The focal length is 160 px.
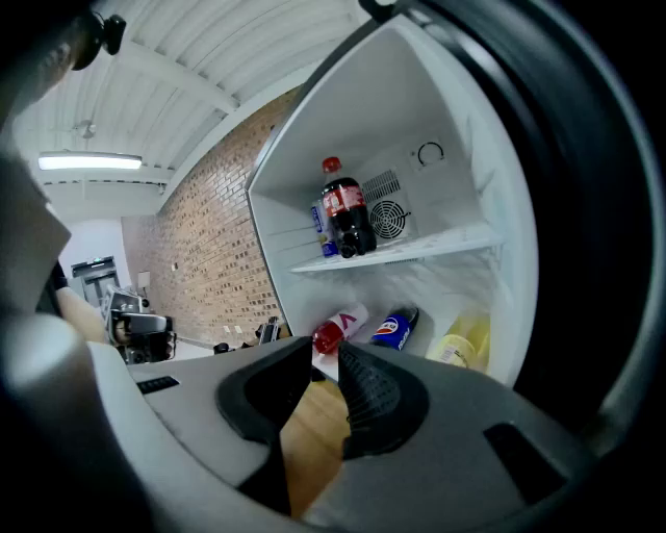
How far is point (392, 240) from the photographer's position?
1.063 feet

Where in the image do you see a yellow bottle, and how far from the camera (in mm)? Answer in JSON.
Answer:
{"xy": [463, 338], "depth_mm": 174}

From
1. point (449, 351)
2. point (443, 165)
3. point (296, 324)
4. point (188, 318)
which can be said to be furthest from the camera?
point (188, 318)

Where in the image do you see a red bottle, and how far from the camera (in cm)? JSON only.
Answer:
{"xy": [338, 328], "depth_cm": 34.3}

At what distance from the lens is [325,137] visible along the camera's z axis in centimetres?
20.7

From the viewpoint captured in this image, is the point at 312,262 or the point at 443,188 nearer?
the point at 443,188

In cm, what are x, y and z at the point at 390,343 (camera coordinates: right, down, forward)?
(10.8, 14.7, 25.8)

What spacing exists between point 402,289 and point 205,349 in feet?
11.290

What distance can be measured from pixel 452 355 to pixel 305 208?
43.1cm

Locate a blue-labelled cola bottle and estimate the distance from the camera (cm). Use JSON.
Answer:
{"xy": [395, 328], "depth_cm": 27.9}

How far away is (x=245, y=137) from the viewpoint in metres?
1.138

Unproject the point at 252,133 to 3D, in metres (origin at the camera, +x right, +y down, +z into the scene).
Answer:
(-0.728, -1.188, 1.110)

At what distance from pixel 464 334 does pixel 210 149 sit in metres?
2.388

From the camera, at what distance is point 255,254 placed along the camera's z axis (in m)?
1.351

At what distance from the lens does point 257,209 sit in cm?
32.8

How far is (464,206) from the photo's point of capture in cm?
21.7

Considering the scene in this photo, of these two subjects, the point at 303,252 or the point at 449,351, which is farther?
the point at 303,252

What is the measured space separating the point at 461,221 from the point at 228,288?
6.510 feet

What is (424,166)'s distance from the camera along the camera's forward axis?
0.803ft

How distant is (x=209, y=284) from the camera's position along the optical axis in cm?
169.0
